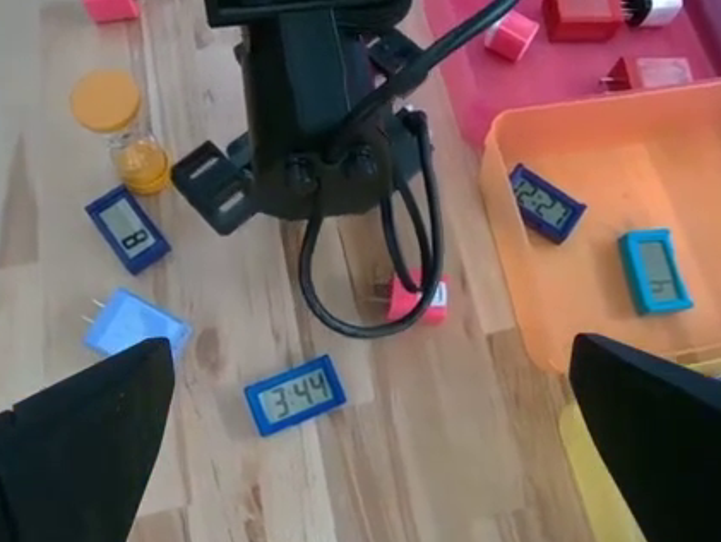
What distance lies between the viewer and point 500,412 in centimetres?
39.4

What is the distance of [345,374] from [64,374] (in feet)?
0.65

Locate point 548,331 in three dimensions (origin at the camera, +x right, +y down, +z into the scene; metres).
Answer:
(0.117, 0.038, 0.354)

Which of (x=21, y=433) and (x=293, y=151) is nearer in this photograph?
(x=21, y=433)

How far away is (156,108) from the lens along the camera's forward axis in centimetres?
44.9

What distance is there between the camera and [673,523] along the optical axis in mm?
85

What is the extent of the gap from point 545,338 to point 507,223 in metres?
0.08

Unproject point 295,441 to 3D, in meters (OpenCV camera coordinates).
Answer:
(-0.045, 0.115, 0.377)

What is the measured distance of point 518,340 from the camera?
1.349 ft

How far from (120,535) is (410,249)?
355mm

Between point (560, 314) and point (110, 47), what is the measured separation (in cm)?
43.2

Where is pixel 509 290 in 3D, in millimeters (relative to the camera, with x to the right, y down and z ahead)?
(111, 15, 423)

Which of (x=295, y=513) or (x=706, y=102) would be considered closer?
(x=295, y=513)

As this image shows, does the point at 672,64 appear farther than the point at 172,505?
Yes

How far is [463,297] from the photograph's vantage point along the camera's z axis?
419 mm

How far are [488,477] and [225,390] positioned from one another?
0.19 meters

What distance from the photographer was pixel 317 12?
22.2 centimetres

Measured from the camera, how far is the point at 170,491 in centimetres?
36.0

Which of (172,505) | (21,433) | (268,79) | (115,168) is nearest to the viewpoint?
(21,433)

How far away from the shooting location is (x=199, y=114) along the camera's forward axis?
0.45 metres

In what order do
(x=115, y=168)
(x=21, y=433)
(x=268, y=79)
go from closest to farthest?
(x=21, y=433) < (x=268, y=79) < (x=115, y=168)

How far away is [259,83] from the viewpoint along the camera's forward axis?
224 millimetres

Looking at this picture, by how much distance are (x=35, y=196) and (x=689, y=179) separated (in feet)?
1.72
